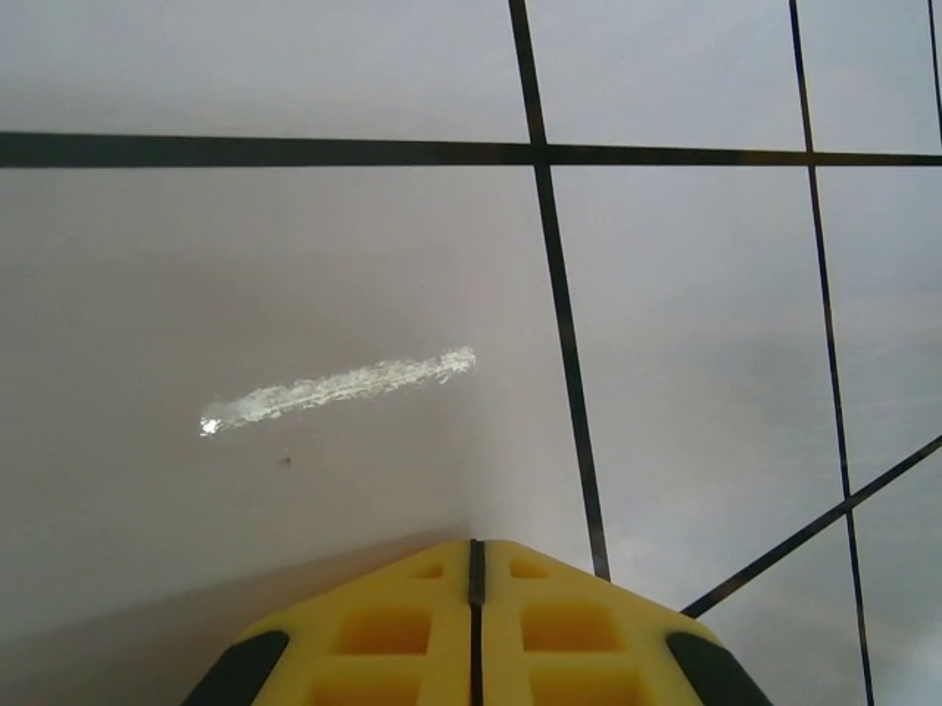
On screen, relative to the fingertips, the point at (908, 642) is lower.
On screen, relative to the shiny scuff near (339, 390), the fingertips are lower.
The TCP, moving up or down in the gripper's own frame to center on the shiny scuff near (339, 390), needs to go 3.0 cm up.
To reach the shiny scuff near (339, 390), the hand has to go left.
